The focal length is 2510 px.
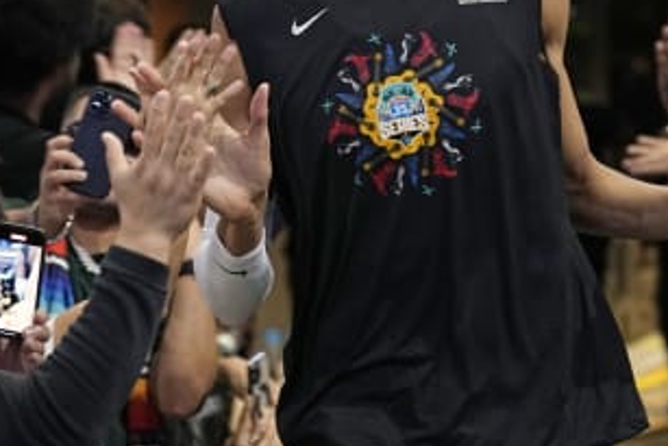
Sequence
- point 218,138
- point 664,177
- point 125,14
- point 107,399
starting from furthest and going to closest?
point 664,177 → point 125,14 → point 218,138 → point 107,399

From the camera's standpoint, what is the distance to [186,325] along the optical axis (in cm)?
514

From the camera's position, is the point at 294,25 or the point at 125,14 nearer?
the point at 294,25

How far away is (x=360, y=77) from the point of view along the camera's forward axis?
437cm

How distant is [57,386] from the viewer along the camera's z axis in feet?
10.00

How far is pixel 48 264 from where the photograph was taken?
4.87 metres

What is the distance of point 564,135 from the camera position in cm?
454

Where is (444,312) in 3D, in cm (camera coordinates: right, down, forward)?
(19, 15, 434)

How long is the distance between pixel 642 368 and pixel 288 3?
13.2 m

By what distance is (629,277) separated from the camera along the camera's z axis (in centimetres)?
2275

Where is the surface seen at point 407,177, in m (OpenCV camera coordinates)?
(0.13, -0.08, 4.33)

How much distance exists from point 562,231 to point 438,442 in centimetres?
44

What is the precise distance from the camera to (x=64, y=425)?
10.0 ft

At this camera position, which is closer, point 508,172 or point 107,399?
point 107,399

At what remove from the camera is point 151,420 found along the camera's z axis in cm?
522

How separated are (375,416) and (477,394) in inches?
7.2

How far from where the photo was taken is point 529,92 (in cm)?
439

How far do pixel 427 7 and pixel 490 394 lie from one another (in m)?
0.69

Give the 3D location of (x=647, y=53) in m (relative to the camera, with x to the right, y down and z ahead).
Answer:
(3.76, -2.03, 29.94)

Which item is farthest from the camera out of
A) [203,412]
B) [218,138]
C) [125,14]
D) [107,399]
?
[125,14]

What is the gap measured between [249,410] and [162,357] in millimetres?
728

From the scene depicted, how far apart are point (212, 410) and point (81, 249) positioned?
76 cm

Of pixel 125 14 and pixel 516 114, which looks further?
pixel 125 14
